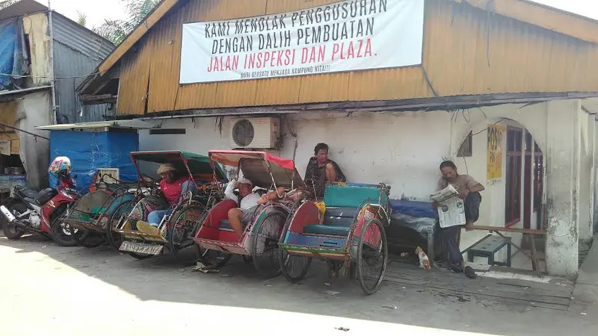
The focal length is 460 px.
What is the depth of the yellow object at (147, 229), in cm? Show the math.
Endpoints: (136, 224), (159, 233)
True size ≈ 38.6 cm
Size in the image = √((159 - 136)² + (233 - 224)²) = 25 px
Distance = focal length · true size / size in the image = 460 · 38.6 / 25 = 710.2 cm
